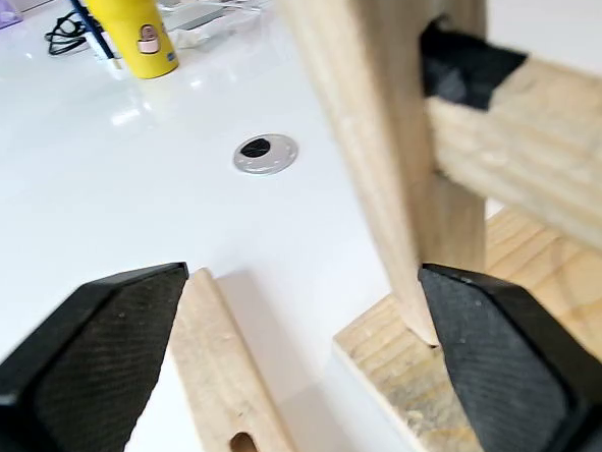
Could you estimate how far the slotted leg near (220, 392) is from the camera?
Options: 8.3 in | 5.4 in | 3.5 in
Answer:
5.4 in
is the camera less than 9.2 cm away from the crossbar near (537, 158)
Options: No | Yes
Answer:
Yes
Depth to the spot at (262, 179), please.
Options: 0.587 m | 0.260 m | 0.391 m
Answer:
0.260 m
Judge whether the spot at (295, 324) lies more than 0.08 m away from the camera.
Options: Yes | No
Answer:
Yes
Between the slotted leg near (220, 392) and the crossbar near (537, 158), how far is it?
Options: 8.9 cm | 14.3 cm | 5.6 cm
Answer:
14.3 cm
